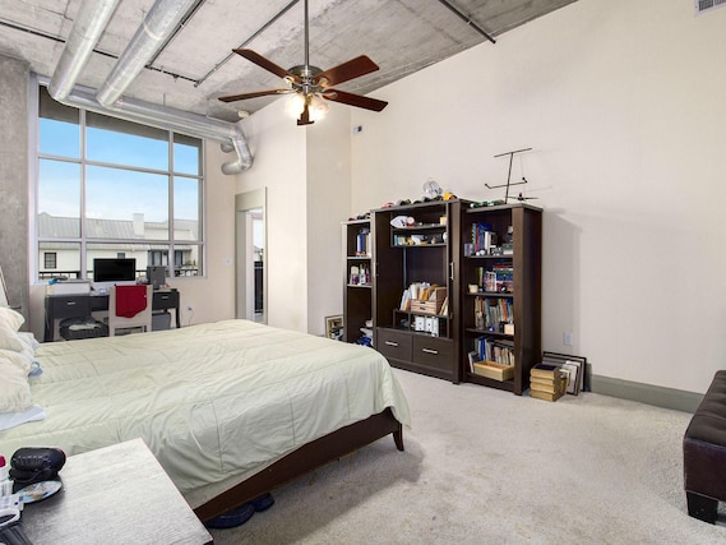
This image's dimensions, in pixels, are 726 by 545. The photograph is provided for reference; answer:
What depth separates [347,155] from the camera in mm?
5578

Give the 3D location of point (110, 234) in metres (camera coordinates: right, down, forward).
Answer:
(-3.62, -0.55, 5.82)

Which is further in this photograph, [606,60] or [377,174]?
[377,174]

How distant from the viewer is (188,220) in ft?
21.3

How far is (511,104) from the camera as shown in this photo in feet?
13.0

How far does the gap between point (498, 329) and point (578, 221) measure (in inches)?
47.4

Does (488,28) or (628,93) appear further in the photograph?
(488,28)

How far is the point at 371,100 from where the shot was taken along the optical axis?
10.4 ft

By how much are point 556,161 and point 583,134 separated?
0.30 m

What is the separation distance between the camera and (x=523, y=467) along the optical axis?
2.25 metres

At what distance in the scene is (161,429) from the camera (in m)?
1.51

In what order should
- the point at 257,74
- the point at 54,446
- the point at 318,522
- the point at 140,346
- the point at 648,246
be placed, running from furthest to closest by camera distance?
the point at 257,74 > the point at 648,246 > the point at 140,346 > the point at 318,522 > the point at 54,446

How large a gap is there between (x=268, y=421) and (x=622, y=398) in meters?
3.01

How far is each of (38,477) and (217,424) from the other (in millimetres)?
680

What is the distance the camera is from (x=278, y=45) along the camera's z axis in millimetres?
4232

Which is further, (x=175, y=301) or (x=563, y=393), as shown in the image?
(x=175, y=301)

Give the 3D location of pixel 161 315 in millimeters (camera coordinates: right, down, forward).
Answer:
(-2830, 609, 5691)

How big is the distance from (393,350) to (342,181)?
248 cm

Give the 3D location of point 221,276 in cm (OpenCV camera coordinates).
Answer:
(-235, 6, 672)

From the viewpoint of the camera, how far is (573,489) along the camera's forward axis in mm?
2037

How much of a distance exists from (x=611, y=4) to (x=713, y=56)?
92cm

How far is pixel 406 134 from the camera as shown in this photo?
4.90 meters

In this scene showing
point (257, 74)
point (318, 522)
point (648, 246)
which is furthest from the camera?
point (257, 74)
